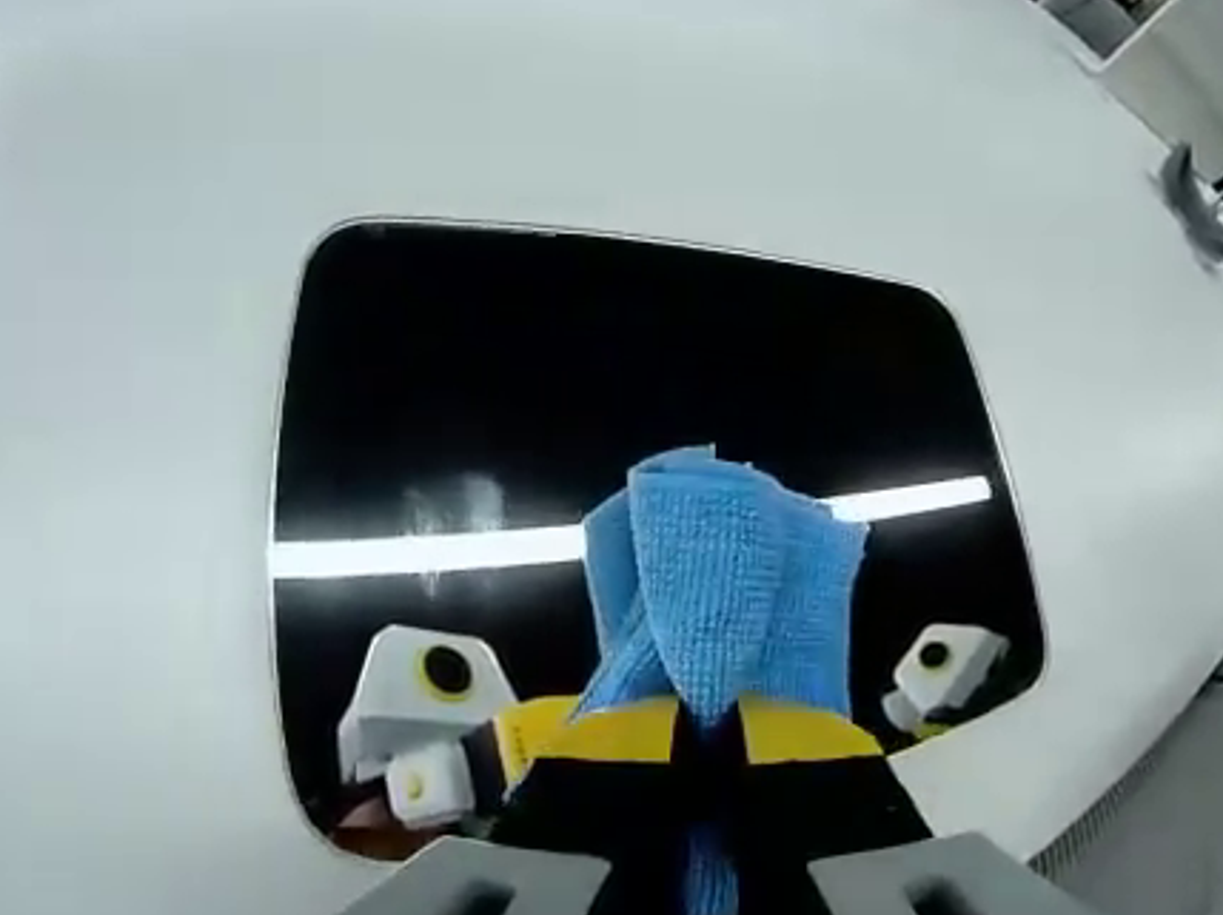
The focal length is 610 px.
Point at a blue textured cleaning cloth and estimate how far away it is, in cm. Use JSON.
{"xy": [716, 568], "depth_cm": 12.2}
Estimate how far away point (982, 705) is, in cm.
16.9
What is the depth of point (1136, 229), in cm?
44.9
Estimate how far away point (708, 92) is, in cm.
23.8
